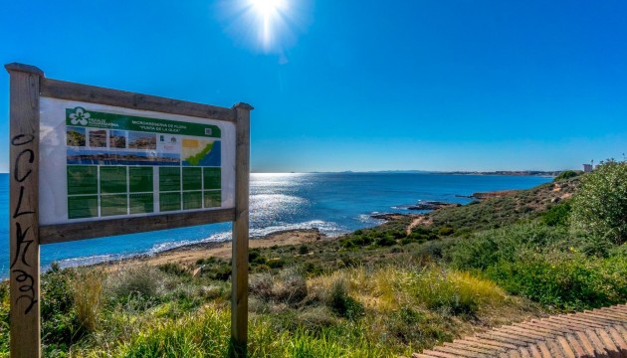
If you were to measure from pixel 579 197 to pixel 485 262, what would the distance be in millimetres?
6264

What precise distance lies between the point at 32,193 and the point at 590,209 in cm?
1312

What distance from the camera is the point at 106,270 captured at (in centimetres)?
554

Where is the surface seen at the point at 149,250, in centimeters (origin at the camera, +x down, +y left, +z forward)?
(552, 1270, 2230)

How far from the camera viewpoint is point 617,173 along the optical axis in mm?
8883

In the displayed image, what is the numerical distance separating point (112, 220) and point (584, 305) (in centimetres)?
642

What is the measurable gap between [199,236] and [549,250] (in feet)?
92.0

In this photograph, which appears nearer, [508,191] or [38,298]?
[38,298]

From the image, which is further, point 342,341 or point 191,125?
point 342,341

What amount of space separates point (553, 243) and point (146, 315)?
8.90m

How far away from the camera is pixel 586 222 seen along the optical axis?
931 centimetres

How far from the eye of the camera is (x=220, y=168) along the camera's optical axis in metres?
2.92

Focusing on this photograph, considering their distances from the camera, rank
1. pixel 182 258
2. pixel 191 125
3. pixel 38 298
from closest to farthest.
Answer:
pixel 38 298
pixel 191 125
pixel 182 258

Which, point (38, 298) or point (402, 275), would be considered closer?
point (38, 298)

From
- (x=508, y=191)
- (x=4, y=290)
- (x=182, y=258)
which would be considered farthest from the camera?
(x=508, y=191)

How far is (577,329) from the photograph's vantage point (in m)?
2.96

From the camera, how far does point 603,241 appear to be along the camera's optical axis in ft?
24.3

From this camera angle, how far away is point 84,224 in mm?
2170

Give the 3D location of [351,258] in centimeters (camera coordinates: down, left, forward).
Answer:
(405, -196, 1470)

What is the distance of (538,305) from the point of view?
4680 mm

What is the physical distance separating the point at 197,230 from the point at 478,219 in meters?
29.3

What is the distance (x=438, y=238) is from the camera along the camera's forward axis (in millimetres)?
21875

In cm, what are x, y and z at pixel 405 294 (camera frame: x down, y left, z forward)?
(196, -156, 486)
